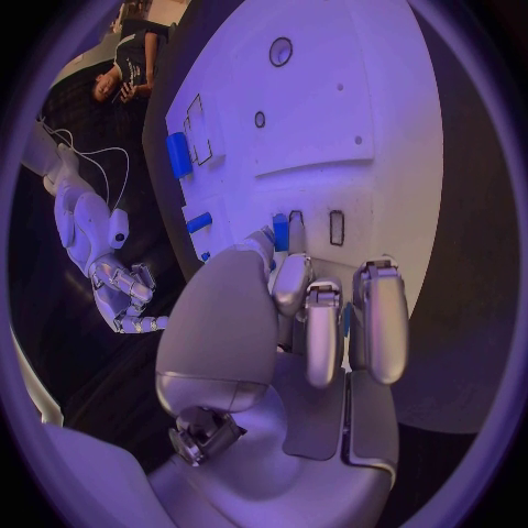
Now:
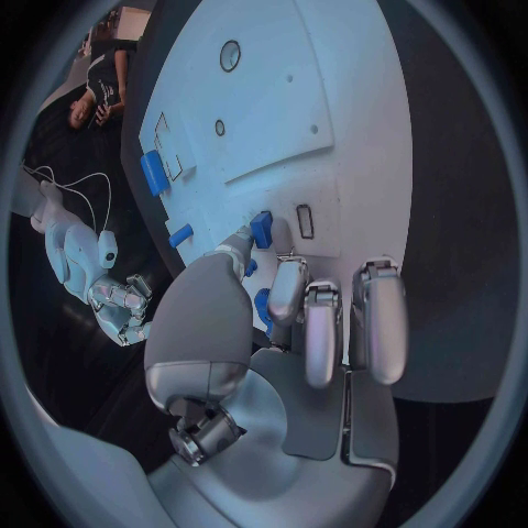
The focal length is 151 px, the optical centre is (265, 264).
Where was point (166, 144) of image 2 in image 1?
[197, 127]
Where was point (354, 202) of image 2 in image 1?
[386, 217]
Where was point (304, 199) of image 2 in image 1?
[339, 205]
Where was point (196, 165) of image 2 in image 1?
[226, 154]
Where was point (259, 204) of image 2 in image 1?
[290, 202]
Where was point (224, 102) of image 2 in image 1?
[268, 95]
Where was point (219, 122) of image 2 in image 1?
[260, 114]
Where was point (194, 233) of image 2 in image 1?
[213, 223]
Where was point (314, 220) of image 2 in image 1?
[345, 228]
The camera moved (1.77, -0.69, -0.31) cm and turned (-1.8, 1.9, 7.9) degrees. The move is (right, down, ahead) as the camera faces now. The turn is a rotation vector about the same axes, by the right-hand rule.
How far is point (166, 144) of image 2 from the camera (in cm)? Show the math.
Same point in image 1: (197, 127)
Lens distortion: too large to triangulate
Depth by eye ~ 14.5 cm
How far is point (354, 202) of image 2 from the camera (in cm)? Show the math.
Same point in image 1: (386, 217)
Lens distortion: too large to triangulate
Depth by eye ~ 9.2 cm
